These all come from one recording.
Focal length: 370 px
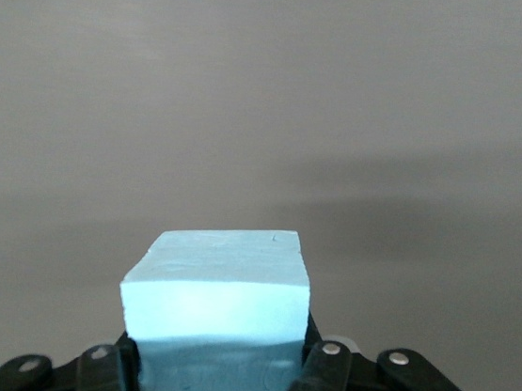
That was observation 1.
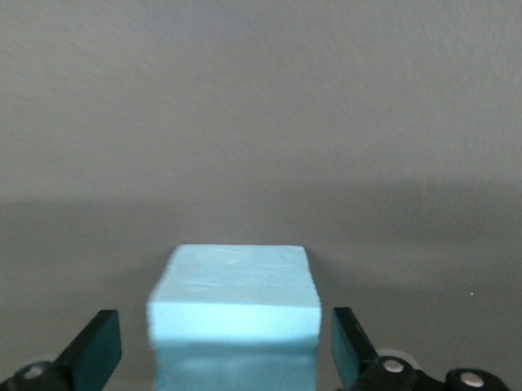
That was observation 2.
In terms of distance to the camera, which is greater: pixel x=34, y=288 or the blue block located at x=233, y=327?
Pixel x=34, y=288 is the farther one.
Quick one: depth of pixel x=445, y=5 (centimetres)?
I'd say 15.8 centimeters.
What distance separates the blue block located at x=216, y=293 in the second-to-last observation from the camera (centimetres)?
11.2 centimeters or so.
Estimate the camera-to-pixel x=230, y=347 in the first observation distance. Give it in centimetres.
11.5 centimeters or so.
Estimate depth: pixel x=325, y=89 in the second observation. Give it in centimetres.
I'd say 16.5 centimeters.
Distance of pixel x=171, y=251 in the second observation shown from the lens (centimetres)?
Estimated at 17.9 centimeters.
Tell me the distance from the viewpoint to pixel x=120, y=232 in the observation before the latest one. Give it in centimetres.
Its depth is about 39.4 centimeters.
